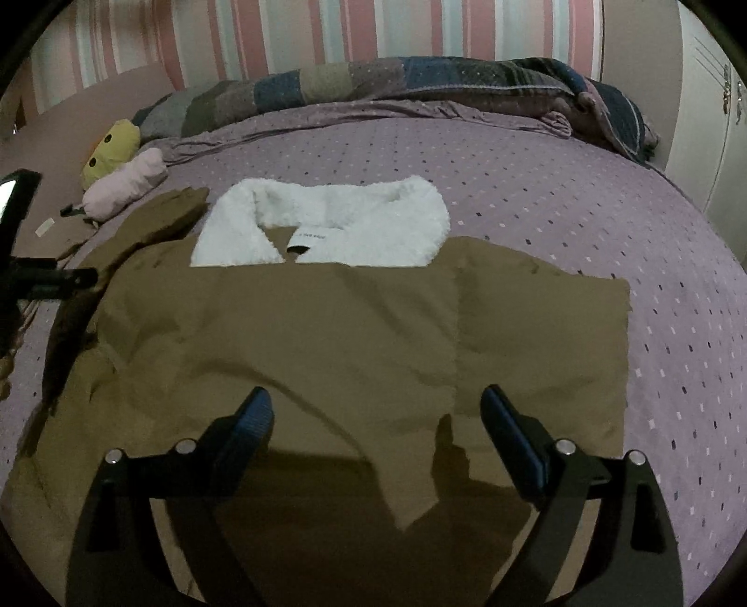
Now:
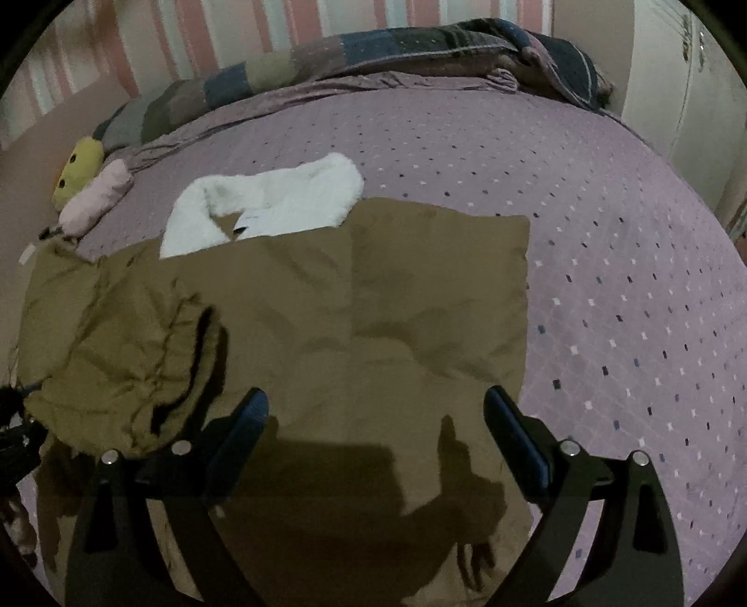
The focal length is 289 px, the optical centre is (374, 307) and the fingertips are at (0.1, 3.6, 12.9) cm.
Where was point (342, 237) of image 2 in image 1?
[445, 283]
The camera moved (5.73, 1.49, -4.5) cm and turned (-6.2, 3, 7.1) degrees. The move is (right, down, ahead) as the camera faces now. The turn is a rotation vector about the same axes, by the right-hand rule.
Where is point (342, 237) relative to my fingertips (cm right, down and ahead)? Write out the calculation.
Same point in image 1: (445, 283)
Lens distortion: small
Corrected for the turn = (445, 283) rotated by (6.2, -3, -7.1) degrees = (425, 244)
Shift in x = 425 - 342 = 83 px
Pixels from centre = 425 - 374 = 51 px
Depth = (focal length · move right - pixels from centre · move ahead) / shift = (289 · 5.73 - 51 · (-4.5)) / 83 = (1655.97 - (-229.5)) / 83 = 1885.47 / 83 = 22.7 cm
Right of the camera ≈ -2.6 cm
Down from the camera ≈ -5.7 cm
Offset = (right, down, depth) - fingertips = (-2.6, -5.7, 22.7) - (0.1, 3.6, 12.9) = (-2.7, -9.3, 9.8) cm
Is that point where the fingertips would close? no
